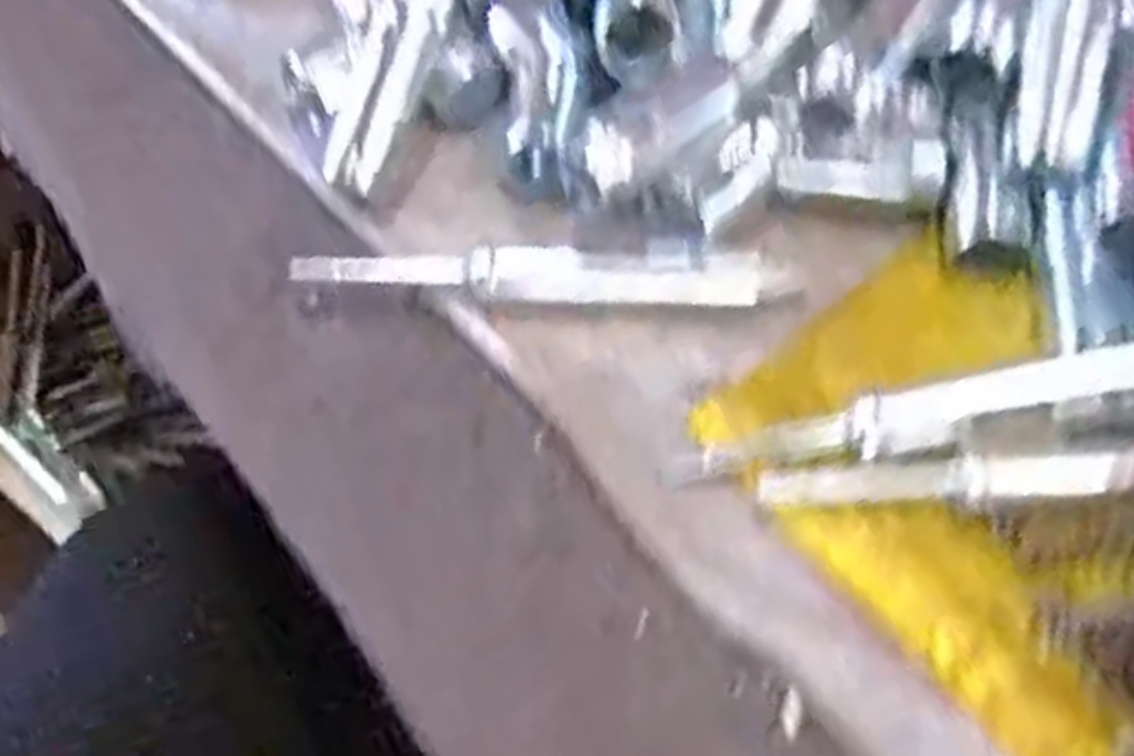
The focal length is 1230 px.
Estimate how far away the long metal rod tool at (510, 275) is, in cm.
37.9
